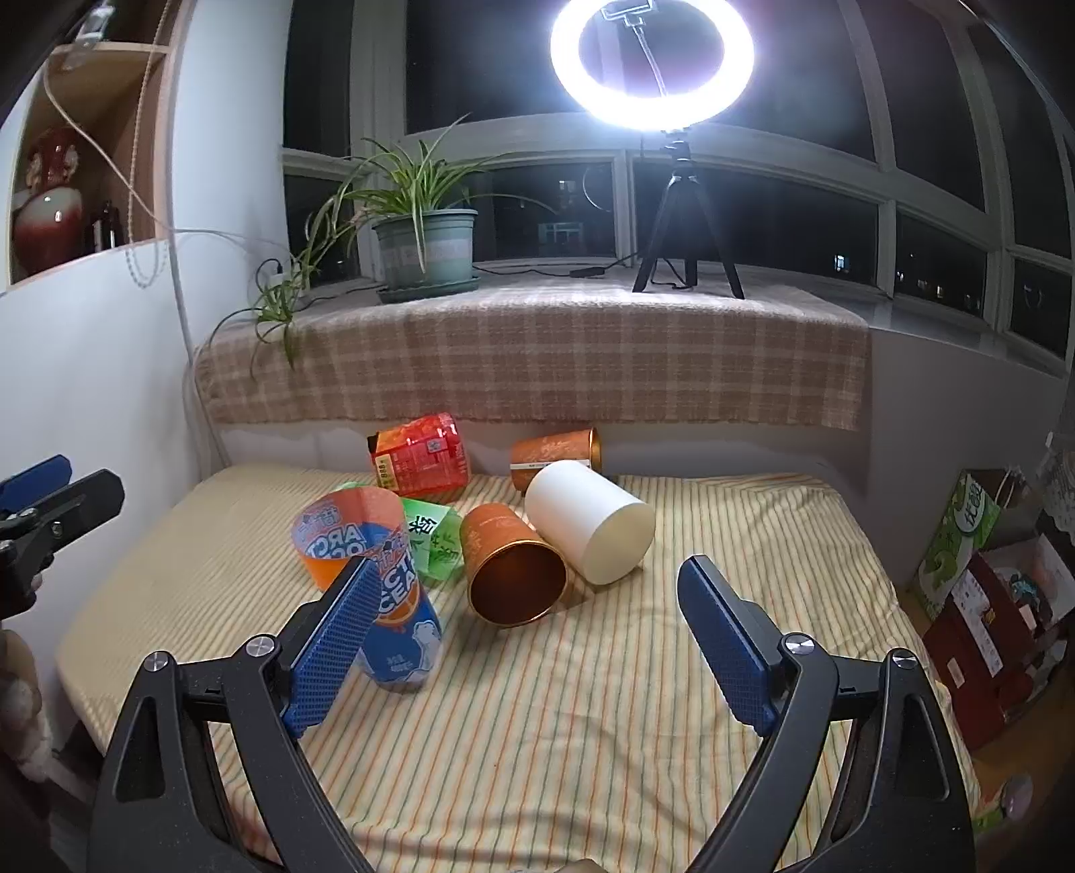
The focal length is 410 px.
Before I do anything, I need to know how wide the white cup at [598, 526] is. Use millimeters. My estimate is 65 mm.
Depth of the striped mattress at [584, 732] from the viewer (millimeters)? Roughly 199 mm.
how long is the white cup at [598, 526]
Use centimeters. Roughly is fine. Roughly 11 cm.
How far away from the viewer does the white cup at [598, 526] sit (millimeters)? It's roughly 277 mm from the lens.
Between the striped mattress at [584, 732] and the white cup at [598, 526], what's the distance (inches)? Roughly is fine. The distance is about 5 in.
